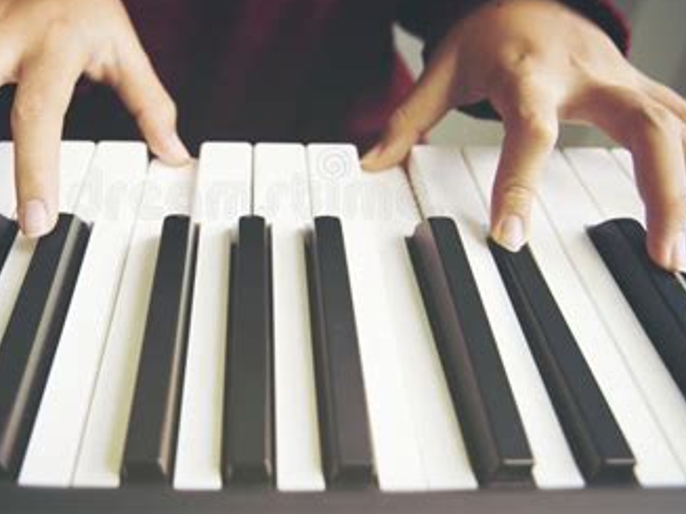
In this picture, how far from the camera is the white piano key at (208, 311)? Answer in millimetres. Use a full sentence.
The distance between the lens and the white piano key at (208, 311) is 289 millimetres.

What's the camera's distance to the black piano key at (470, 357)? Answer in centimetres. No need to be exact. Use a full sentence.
The estimated depth of the black piano key at (470, 357) from the camera is 27 centimetres.

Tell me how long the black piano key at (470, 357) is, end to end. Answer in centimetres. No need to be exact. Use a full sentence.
From one end to the other, the black piano key at (470, 357) is roughly 9 centimetres.

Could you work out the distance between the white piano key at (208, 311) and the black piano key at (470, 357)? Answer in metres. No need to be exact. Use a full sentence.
The distance separating the white piano key at (208, 311) and the black piano key at (470, 357) is roughly 0.09 metres.

